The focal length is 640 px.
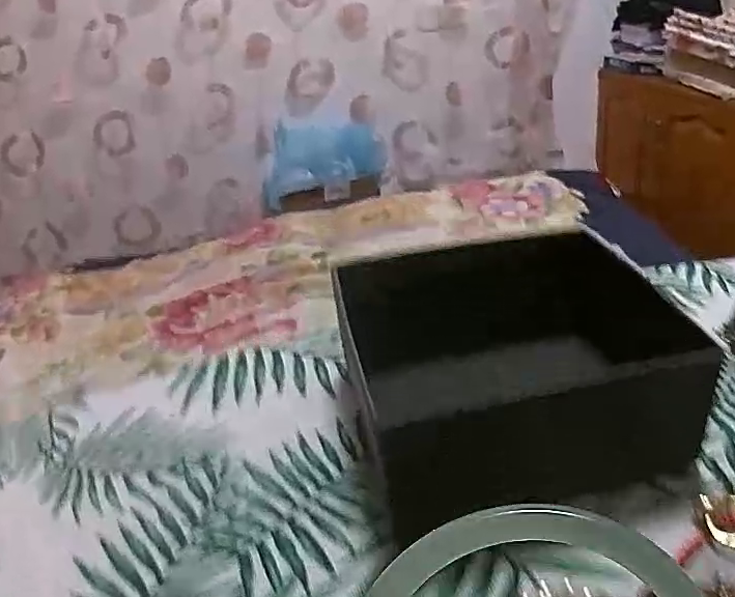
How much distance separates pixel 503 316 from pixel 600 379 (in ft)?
0.399

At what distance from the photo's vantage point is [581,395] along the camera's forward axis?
0.642ft

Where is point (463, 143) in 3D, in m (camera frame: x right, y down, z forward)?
(0.299, -0.534, 2.124)

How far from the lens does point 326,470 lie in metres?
0.258

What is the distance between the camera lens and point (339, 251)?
4.161ft

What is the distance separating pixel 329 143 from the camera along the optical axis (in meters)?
2.033

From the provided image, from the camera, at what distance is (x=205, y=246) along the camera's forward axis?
1.409m

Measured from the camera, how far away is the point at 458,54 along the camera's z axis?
2.017m

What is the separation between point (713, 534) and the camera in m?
0.192

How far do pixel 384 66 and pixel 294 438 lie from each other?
1.924 metres

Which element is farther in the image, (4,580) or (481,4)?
(481,4)

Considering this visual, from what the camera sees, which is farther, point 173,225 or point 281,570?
point 173,225

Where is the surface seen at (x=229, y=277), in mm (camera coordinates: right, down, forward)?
(-271, -51, 1242)

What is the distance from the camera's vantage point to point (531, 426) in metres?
0.199

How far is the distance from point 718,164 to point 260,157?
4.533 feet

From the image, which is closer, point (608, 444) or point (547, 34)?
point (608, 444)

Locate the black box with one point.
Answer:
(527, 386)

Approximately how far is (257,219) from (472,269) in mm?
1878
